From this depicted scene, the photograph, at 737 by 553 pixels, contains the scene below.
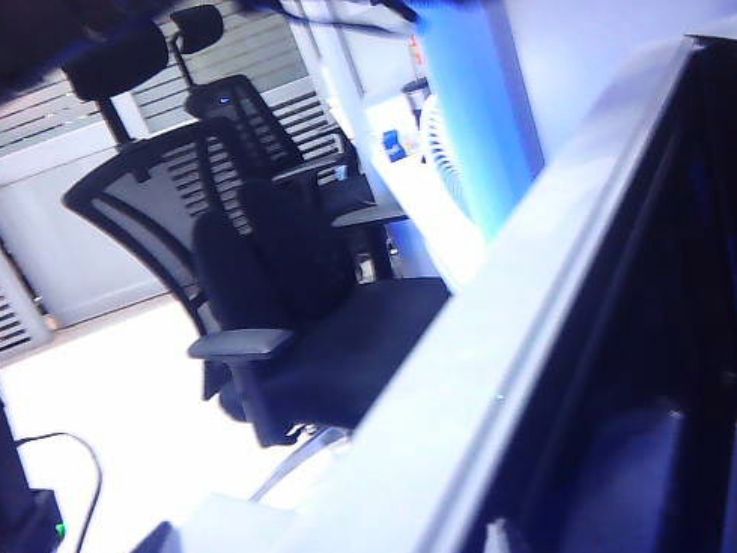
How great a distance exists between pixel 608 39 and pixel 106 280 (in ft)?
9.478

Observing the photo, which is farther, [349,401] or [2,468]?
[349,401]

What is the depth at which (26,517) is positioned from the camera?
0.525 meters

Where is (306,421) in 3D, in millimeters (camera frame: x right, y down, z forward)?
(-120, 279, 1330)

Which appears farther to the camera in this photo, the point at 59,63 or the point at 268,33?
the point at 268,33

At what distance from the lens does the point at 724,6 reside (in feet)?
1.627

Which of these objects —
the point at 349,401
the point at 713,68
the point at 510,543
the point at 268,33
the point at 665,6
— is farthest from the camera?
the point at 268,33

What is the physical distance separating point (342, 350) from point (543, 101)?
35.51 inches

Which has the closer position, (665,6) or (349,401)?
(665,6)

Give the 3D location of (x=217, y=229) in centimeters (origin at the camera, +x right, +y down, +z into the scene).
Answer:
(-31.1, -9.8, 142.4)

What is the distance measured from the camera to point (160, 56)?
57.52 inches

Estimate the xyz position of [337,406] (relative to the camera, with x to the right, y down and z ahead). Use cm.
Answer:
(-5.5, 23.6, 124.9)

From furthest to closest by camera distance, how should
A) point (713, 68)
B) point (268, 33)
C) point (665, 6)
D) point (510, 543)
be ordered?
point (268, 33)
point (665, 6)
point (713, 68)
point (510, 543)

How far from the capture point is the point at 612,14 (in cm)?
48.5

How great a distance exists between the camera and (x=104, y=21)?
0.339 meters

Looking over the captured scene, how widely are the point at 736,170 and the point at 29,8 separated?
36.6 cm

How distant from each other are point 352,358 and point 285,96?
153.5 centimetres

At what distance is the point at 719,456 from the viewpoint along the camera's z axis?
36.3cm

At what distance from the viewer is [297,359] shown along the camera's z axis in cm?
136.2

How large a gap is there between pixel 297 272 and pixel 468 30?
3.521 feet

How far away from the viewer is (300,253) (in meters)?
1.507

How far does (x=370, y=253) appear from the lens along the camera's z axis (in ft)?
5.110

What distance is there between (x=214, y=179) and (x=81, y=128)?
1534 mm
